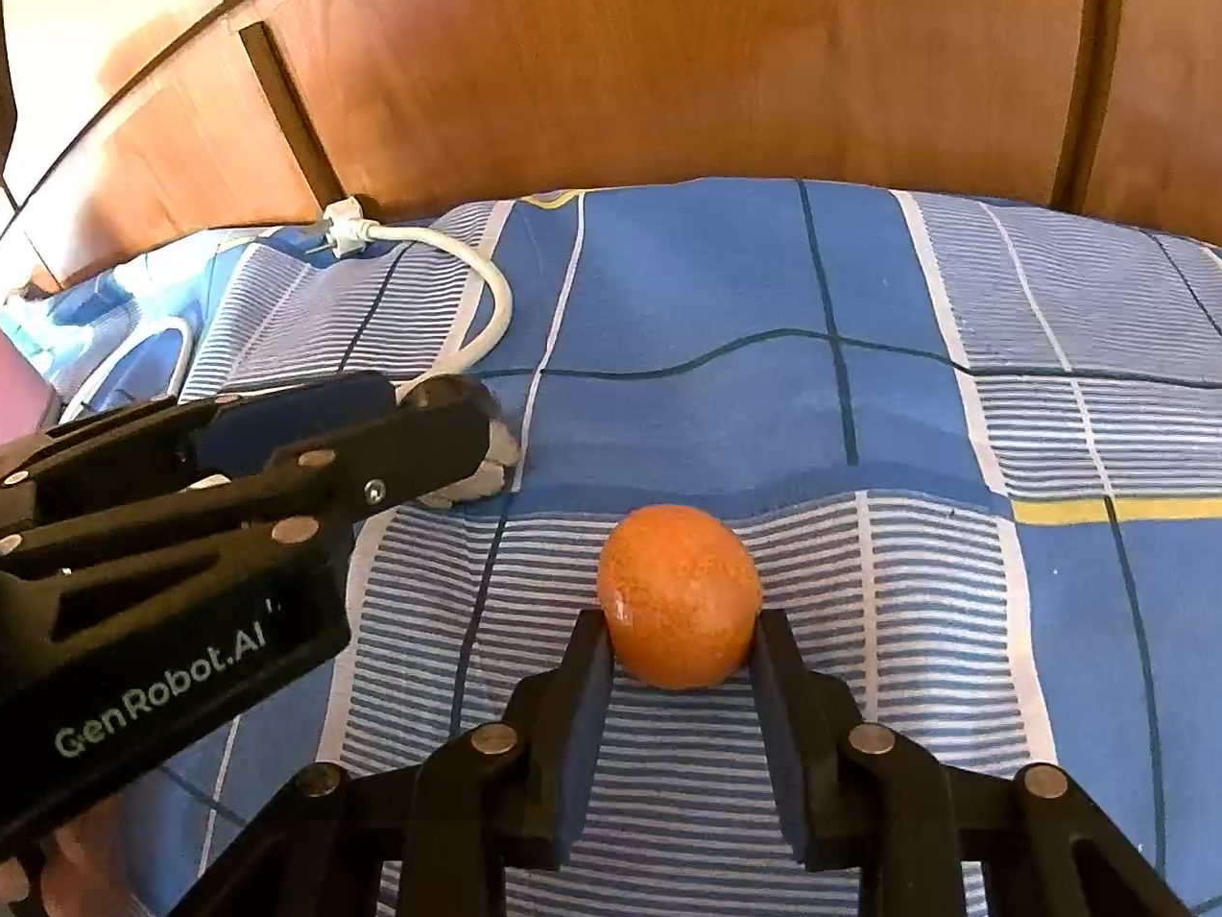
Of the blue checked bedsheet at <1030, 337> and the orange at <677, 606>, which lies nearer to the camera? The orange
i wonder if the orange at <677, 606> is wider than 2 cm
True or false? True
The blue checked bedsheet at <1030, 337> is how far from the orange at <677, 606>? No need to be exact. About 14 cm
